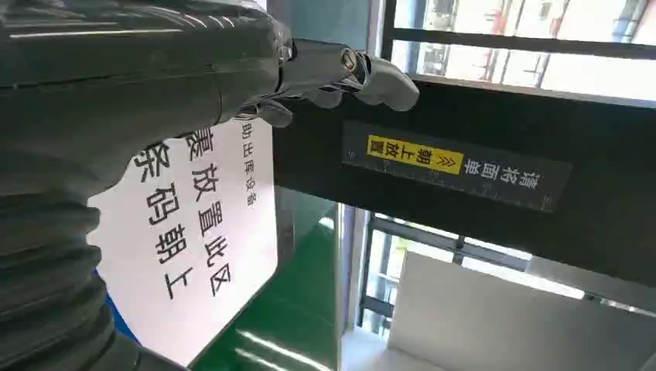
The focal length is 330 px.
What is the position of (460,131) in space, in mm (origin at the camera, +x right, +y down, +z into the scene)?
(111, -49, 290)

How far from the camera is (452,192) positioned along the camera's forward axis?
1.031ft

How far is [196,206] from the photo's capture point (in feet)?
0.952

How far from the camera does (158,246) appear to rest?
0.860ft

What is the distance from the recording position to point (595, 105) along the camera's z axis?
0.246m

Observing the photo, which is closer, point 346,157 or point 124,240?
point 124,240

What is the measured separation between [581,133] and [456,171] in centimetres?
9.8

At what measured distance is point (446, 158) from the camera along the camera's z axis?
304 mm

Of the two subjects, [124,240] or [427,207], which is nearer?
[124,240]

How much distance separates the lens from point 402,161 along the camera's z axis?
1.053 ft

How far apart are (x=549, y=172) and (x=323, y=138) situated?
20.7cm

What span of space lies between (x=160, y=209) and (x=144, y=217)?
0.047ft

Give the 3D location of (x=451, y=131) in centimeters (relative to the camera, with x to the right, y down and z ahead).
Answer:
(10.4, -4.9, 29.3)

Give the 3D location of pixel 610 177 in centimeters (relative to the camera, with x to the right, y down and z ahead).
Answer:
(21.8, -0.8, 25.8)

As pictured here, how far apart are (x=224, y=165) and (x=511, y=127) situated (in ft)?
0.835

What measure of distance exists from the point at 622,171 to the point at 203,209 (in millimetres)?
346

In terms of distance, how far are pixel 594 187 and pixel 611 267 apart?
3.01 inches

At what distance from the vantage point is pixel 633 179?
0.253m

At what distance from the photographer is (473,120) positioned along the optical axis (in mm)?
282

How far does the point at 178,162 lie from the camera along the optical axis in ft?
0.851
